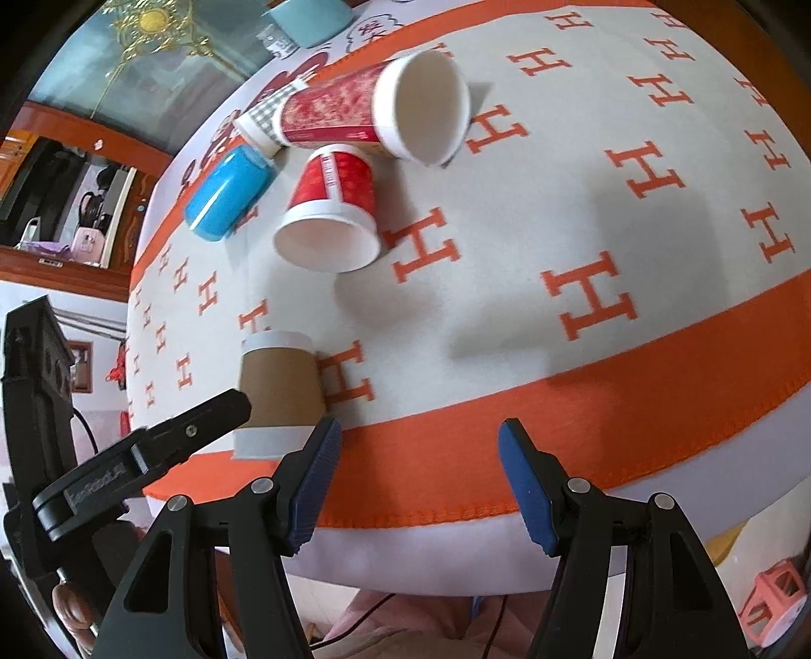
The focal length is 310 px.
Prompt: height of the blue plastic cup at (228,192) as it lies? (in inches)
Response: I'd say 2.3 in.

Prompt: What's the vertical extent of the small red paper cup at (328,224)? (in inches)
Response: I'd say 2.7 in.

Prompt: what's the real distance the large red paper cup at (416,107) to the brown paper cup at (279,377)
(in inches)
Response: roughly 7.9 in

